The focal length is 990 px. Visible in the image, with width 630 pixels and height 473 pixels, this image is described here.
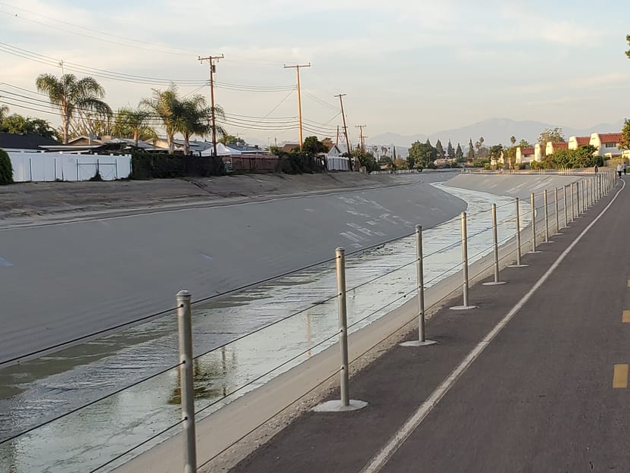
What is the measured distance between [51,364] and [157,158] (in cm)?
5248

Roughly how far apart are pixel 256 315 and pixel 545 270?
622 cm

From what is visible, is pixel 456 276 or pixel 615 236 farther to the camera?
pixel 615 236

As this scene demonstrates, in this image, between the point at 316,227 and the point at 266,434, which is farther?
the point at 316,227

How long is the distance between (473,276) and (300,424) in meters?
12.2

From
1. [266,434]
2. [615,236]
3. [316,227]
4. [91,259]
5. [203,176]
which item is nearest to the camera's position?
[266,434]

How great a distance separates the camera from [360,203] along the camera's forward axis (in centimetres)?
5373

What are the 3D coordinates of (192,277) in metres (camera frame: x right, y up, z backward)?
(-3.03, -1.04, -25.15)

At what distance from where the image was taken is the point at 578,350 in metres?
11.4

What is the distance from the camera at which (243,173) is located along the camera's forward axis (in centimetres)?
7551

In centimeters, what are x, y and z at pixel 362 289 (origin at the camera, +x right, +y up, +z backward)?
(103, -113, -2120)

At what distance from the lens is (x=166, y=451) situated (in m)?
8.54

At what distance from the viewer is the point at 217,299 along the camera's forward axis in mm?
21477

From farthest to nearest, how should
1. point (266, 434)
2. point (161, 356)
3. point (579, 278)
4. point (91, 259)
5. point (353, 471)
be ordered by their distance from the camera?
1. point (91, 259)
2. point (579, 278)
3. point (161, 356)
4. point (266, 434)
5. point (353, 471)

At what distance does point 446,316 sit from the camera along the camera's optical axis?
1468cm

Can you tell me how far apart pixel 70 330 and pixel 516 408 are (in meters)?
11.1

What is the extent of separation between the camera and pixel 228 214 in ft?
118

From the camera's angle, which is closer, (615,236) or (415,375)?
(415,375)

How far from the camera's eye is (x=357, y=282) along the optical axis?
934 inches

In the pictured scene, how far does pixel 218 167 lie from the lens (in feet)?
237

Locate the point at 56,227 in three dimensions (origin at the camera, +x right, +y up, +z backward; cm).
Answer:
(-666, 22, -2639)

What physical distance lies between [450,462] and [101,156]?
57.7 m

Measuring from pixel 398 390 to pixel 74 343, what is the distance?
27.6 feet
